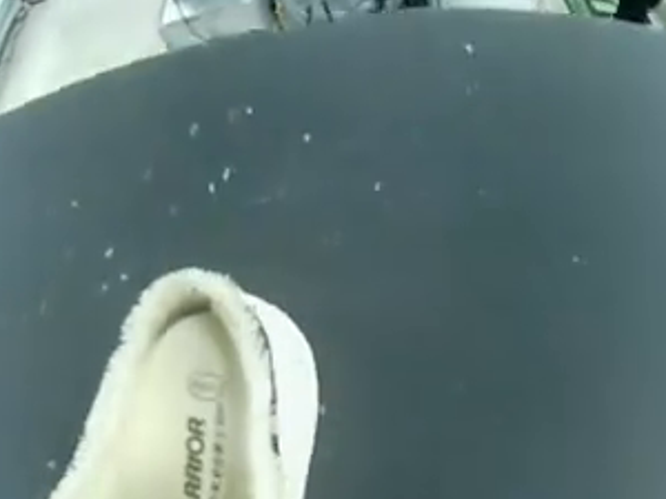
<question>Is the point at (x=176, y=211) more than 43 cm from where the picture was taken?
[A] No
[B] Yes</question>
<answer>A</answer>
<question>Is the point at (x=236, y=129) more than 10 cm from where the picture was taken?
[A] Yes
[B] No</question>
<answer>A</answer>
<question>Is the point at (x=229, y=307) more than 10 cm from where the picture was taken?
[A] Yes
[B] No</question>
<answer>A</answer>
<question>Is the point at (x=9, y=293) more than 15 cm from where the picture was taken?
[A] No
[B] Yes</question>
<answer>B</answer>
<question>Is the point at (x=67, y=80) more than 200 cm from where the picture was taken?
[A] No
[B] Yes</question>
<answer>A</answer>
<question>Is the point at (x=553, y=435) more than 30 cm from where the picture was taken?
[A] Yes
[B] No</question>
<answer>B</answer>
